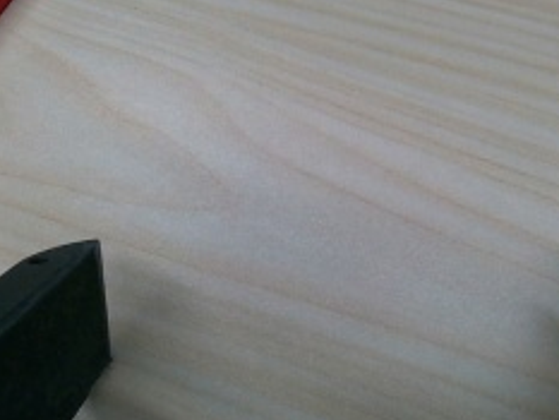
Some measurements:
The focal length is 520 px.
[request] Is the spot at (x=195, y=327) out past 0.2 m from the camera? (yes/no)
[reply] No.
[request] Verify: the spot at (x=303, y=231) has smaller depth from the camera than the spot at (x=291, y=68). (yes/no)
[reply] Yes.
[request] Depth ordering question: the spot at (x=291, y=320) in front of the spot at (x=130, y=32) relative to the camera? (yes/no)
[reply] Yes.
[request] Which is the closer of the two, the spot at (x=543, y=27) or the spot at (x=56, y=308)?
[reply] spot at (x=56, y=308)
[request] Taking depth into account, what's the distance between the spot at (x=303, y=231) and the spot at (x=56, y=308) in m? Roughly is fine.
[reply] 0.05
